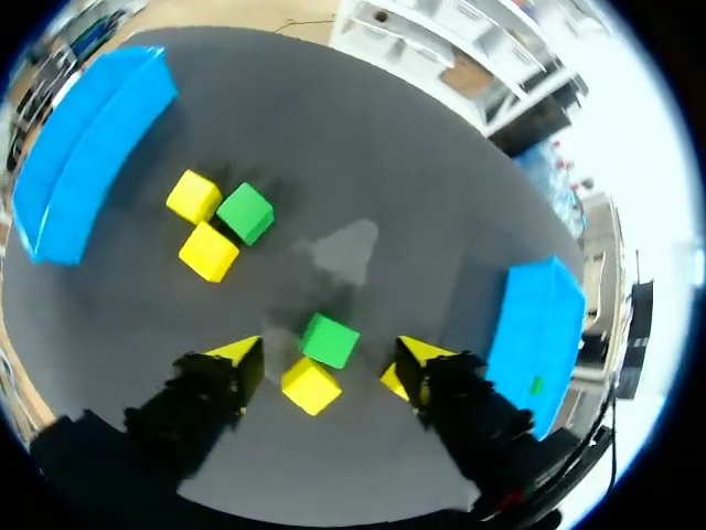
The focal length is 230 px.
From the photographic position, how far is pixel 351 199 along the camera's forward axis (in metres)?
0.195

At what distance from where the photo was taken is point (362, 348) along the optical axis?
0.593ft

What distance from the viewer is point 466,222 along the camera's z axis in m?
0.218

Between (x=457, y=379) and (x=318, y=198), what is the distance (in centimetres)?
16.4

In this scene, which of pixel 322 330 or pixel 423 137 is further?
pixel 423 137

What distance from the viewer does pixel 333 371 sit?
17.4cm

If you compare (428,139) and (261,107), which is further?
(428,139)

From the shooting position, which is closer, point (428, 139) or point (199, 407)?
point (199, 407)

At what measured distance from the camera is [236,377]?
0.226ft

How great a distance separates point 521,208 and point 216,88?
0.413 meters

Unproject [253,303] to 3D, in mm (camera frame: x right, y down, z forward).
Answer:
(-66, 35, 169)

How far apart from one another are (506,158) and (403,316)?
284mm

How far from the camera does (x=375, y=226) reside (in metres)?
0.196

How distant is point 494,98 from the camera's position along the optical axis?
3.409ft

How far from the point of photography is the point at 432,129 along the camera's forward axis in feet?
0.743

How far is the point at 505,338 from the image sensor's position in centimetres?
19.9

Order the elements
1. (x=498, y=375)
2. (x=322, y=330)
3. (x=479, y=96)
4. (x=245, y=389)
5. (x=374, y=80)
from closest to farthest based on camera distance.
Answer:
(x=245, y=389) < (x=322, y=330) < (x=498, y=375) < (x=374, y=80) < (x=479, y=96)

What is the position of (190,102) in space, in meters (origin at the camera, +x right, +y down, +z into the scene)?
(-0.163, -0.170, 0.173)

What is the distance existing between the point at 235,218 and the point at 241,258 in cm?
3.8

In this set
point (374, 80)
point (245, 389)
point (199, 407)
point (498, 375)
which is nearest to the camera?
point (199, 407)

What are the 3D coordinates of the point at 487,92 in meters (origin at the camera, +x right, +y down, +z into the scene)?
(0.997, -1.118, 1.031)

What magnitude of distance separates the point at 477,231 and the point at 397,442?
9.31 inches

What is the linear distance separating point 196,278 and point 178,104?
199 millimetres
